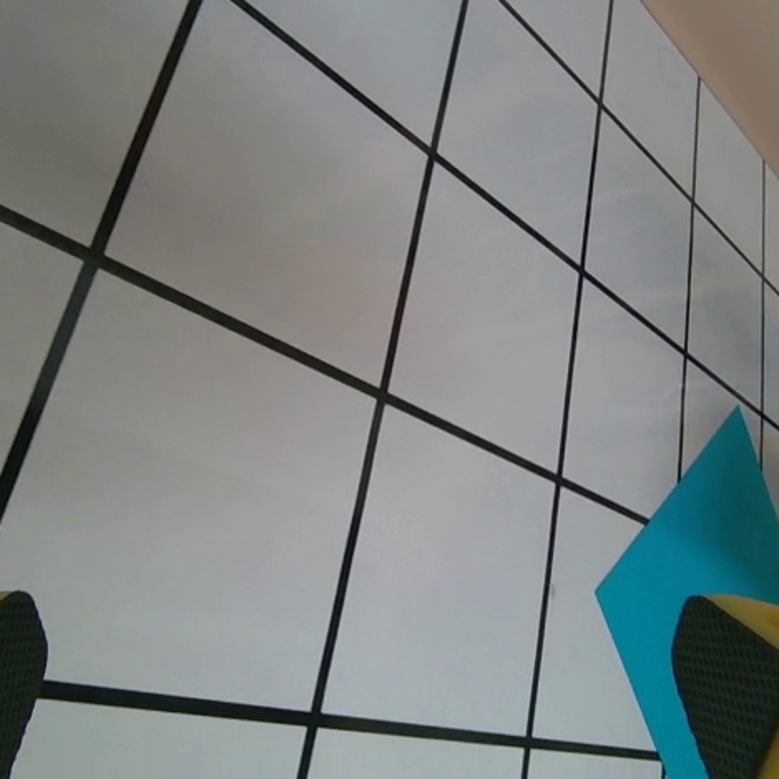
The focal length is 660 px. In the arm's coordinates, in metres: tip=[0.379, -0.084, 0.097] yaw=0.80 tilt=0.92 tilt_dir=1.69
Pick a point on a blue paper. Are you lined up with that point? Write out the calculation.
Blue paper: pixel (711, 538)
Spot straight below the gripper: (129, 580)
Offset right in the image ~ 0.313 m
Offset up in the image ~ 0.005 m
Image right, in the arm's axes = (cos(yaw), sin(yaw)) = (cos(0.80), sin(0.80)) = (0.697, 0.717)
Image up, in the arm's axes = (-sin(yaw), cos(yaw)) = (-0.717, 0.697)
Move = offset right * image right + offset up * image up = 0.313 * (0.697, 0.717) + 0.005 * (-0.717, 0.697) = (0.215, 0.228) m
New position = tip + move = (0.379, -0.084) + (0.215, 0.228) = (0.594, 0.144) m
Length of the move = sqrt(0.215**2 + 0.228**2) = 0.313 m
Lined up (within 0.02 m)? 0.313 >= 0.02, so no
